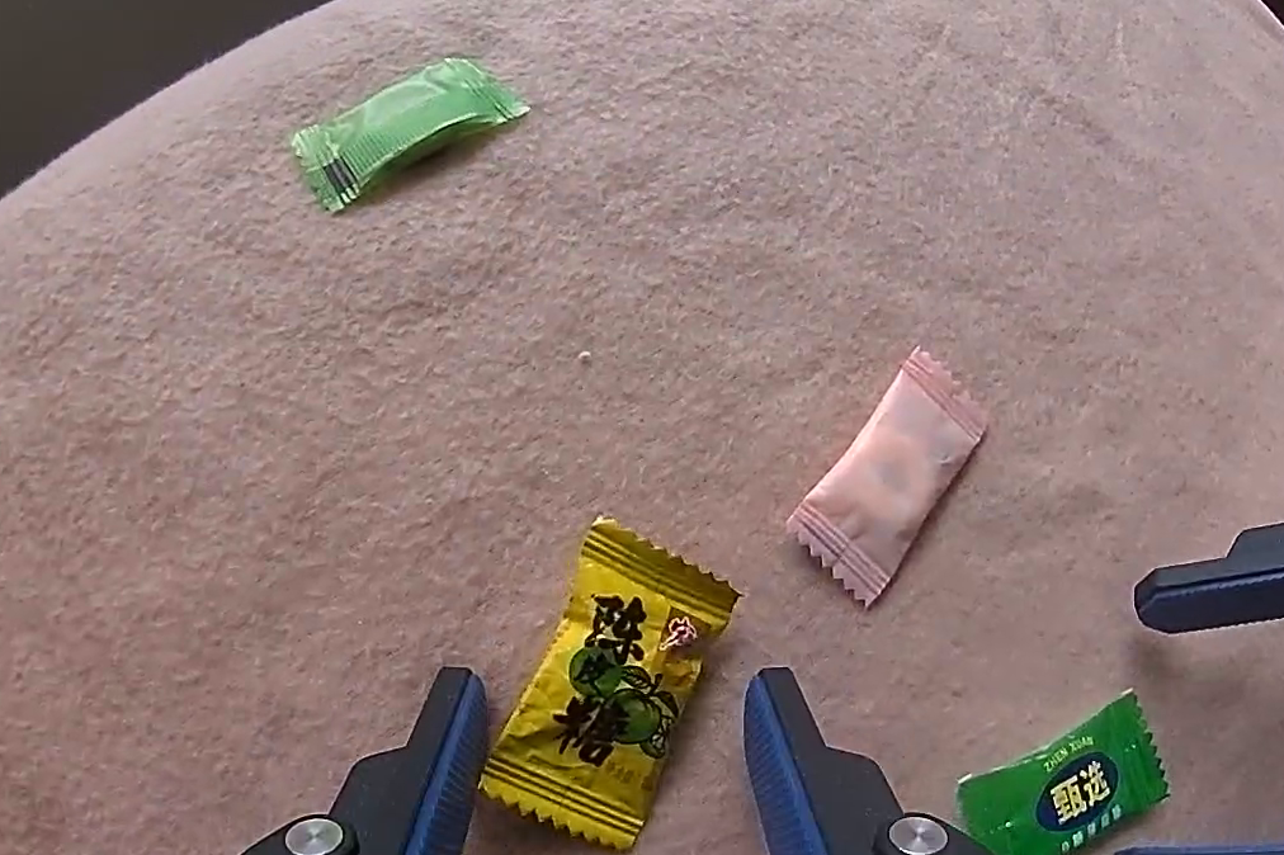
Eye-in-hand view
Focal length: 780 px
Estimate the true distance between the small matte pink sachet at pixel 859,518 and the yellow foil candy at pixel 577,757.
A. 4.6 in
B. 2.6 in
B
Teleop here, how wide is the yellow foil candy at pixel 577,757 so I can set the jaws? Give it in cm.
2.3 cm.
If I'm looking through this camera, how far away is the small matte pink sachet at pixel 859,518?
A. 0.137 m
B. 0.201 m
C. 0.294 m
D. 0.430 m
A
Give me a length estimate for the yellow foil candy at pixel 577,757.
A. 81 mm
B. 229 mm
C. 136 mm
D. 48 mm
D
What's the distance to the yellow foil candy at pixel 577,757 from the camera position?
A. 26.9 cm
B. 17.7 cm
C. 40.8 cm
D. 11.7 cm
D
